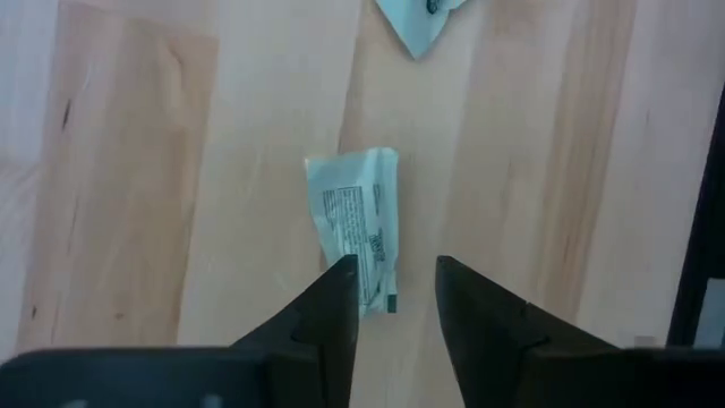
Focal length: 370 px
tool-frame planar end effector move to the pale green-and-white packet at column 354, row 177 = 14 mm left; 21 mm up
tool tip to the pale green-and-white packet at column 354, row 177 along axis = 29 mm
